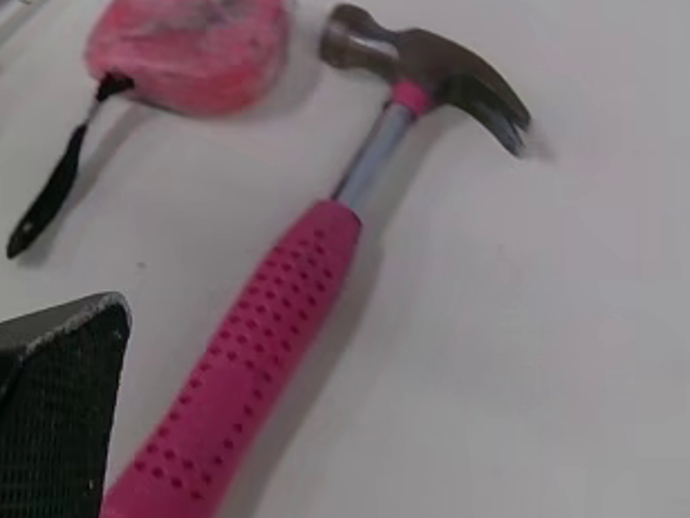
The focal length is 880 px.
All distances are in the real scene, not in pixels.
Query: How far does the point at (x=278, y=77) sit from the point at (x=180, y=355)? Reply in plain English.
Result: The Euclidean distance from the point at (x=180, y=355) to the point at (x=278, y=77) measures 10.2 centimeters.
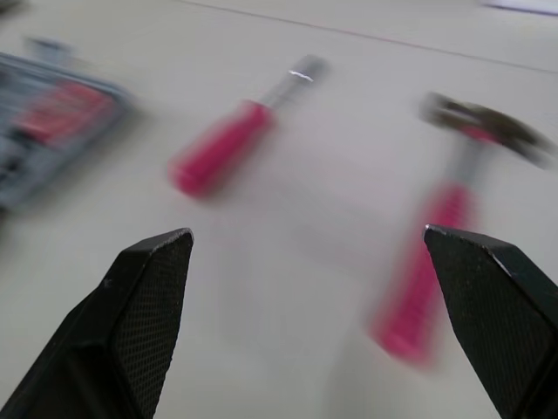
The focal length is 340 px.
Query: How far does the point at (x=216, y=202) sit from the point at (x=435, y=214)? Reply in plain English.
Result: The Euclidean distance from the point at (x=435, y=214) to the point at (x=216, y=202) measures 12.2 centimeters.
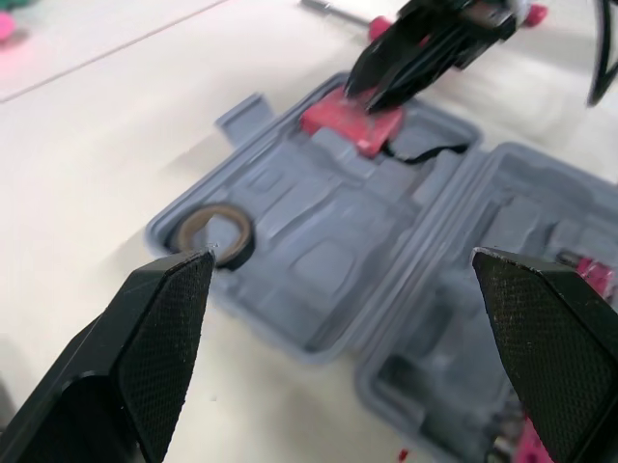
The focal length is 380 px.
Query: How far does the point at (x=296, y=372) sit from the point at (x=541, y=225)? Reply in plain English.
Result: The Euclidean distance from the point at (x=541, y=225) to the point at (x=296, y=372) measures 16.5 centimeters.
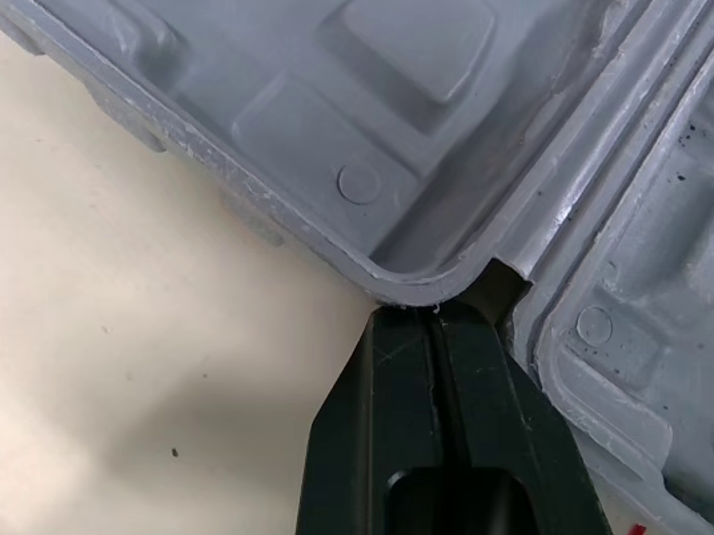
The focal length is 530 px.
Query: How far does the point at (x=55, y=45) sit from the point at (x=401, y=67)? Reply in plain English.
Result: The Euclidean distance from the point at (x=401, y=67) to the point at (x=55, y=45) measures 6.5 centimeters.
